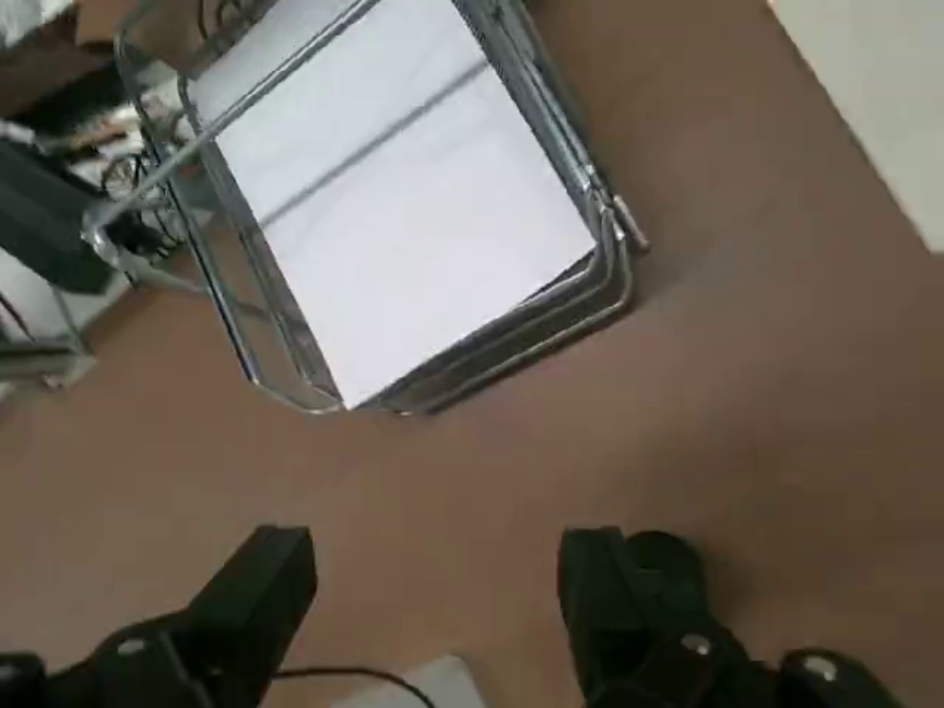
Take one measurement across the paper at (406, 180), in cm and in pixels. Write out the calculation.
True size ≈ 20.9 cm
Edges: (276, 260), (518, 112)
Size in pixels = √((518 − 276)² + (260 − 112)²) = 284 px
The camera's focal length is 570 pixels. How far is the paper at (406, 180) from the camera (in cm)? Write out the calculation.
Distance = focal length × true size / size in pixels = 570 × 20.9 / 284 = 41.9 cm
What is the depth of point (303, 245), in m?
0.43
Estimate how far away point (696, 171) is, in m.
0.48
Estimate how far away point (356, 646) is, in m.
0.61
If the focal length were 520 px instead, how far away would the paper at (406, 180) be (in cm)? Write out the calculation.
Distance = focal length × true size / size in pixels = 520 × 20.9 / 284 = 38.3 cm
